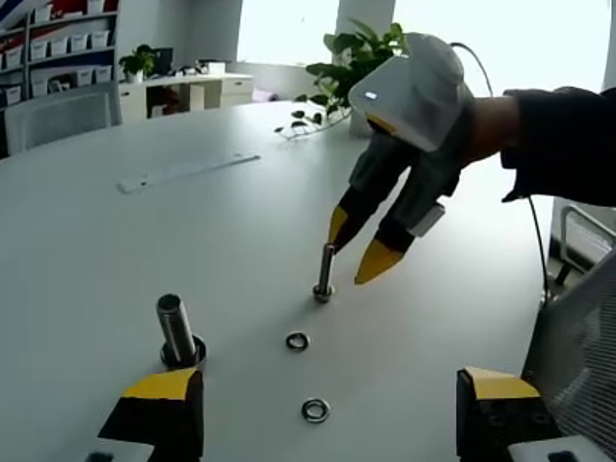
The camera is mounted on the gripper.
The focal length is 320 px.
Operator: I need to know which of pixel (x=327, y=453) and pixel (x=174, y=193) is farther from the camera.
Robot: Pixel (x=174, y=193).
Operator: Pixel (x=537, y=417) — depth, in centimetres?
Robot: About 6.4 centimeters.
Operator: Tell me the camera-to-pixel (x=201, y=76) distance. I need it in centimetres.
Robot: About 301.6 centimeters.
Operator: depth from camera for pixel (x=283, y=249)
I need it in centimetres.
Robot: About 37.2 centimeters.
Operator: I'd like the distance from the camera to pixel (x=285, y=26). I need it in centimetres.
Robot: About 328.6 centimeters.
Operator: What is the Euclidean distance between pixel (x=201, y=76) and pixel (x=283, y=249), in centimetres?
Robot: About 331.8 centimeters.
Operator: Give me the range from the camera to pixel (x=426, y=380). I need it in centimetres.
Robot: About 22.6 centimeters.
